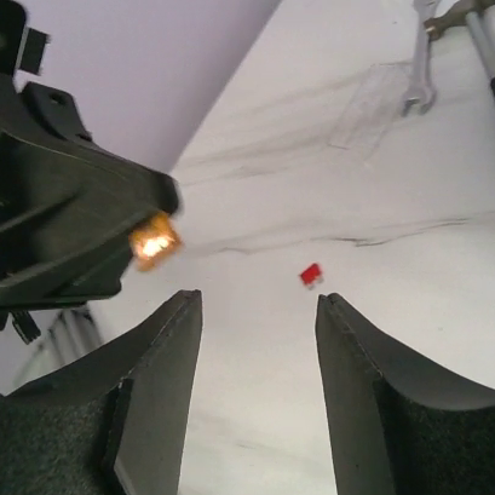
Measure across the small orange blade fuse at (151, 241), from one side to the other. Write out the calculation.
True span ≈ 1.2 cm
Edges: (141, 226), (164, 258)
Apparent span = √((164 − 141)² + (258 − 226)²) = 39 px
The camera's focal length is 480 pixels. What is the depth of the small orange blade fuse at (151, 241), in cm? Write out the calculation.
Depth = focal length × true span / apparent span = 480 × 1.2 / 39 = 14.8 cm
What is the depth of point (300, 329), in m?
0.404
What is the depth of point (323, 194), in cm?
45.6
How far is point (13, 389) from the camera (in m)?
0.728
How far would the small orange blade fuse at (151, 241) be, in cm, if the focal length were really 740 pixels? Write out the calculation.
Depth = focal length × true span / apparent span = 740 × 1.2 / 39 = 22.8 cm
